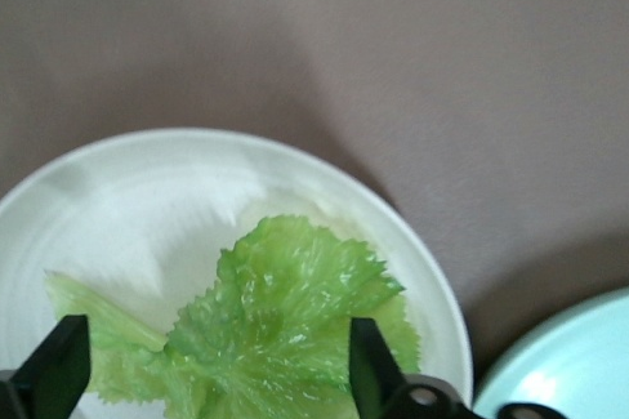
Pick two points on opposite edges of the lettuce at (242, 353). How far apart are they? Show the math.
True span ≈ 14.5 cm
Opposite edges: (97, 392), (403, 312)
Span in pixels = sqrt((403 - 97)^2 + (392 - 312)^2) = 316 px
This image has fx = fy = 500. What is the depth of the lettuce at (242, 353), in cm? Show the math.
Distance from the camera = focal length * true span / span in pixels = 500 * 14.5 / 316 = 22.9 cm
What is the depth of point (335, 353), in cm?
21.6
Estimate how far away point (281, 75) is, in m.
0.210
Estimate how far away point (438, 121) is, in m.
0.209
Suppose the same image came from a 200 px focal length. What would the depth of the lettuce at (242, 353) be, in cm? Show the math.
Distance from the camera = focal length * true span / span in pixels = 200 * 14.5 / 316 = 9.2 cm
